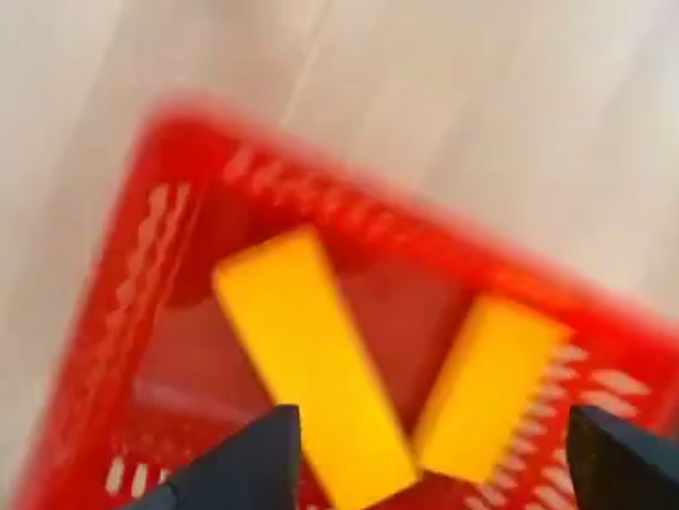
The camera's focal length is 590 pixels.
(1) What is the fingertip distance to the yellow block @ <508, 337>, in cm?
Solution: 9
